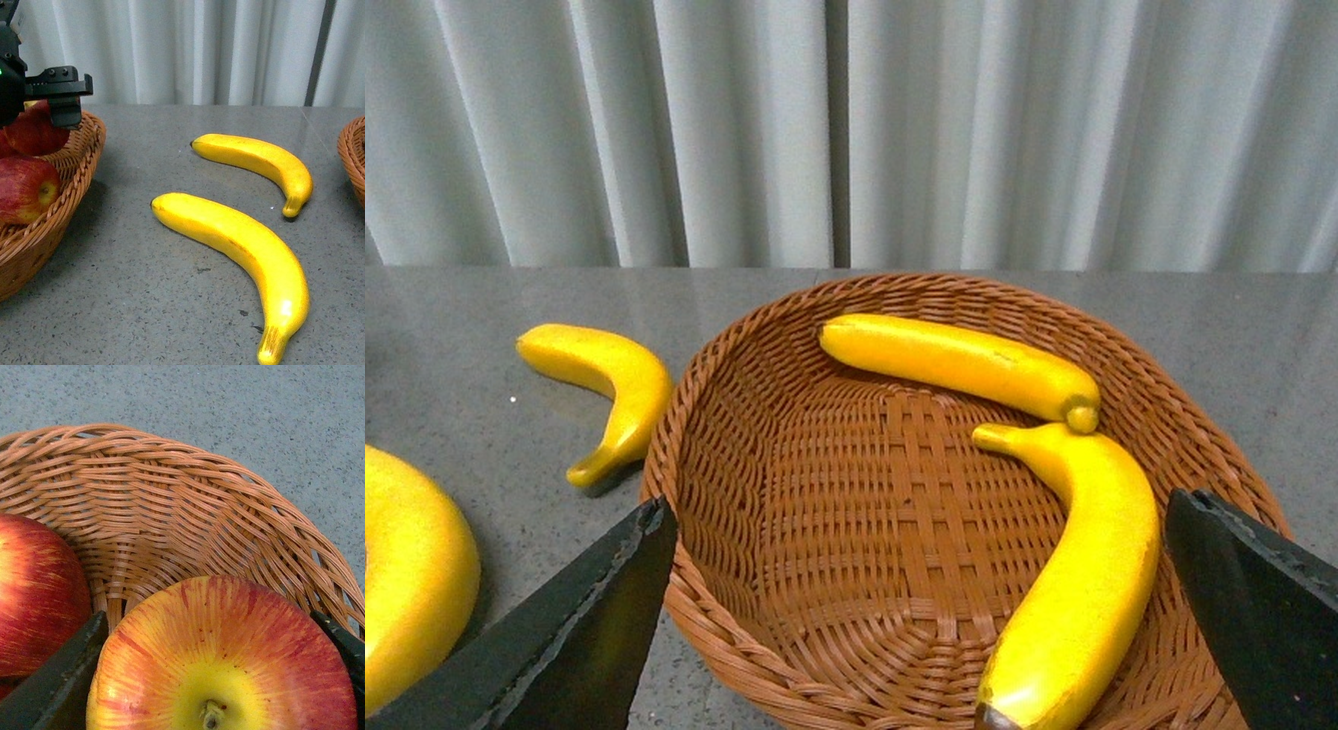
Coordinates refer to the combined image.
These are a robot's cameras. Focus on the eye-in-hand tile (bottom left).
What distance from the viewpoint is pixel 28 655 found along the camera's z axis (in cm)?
11.2

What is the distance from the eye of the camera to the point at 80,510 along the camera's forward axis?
0.551 feet

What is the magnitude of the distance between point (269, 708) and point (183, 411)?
9.42 inches

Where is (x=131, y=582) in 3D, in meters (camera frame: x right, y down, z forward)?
(-0.030, 0.020, 0.177)

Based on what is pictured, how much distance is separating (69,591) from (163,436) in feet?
0.52

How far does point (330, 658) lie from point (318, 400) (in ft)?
0.88

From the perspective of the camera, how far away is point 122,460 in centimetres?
15.4

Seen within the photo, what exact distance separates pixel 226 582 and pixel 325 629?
0.03 meters

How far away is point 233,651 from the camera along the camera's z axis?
0.218 ft

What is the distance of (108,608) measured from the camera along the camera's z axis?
0.17 m

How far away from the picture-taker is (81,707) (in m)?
0.07

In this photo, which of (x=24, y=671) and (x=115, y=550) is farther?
(x=115, y=550)

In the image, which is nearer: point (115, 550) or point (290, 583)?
point (290, 583)

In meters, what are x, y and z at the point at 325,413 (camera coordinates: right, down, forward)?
(0.123, -0.116, 0.264)

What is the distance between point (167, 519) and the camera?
17.1 cm

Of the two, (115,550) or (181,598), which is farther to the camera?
(115,550)

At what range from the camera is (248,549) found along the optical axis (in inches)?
6.10
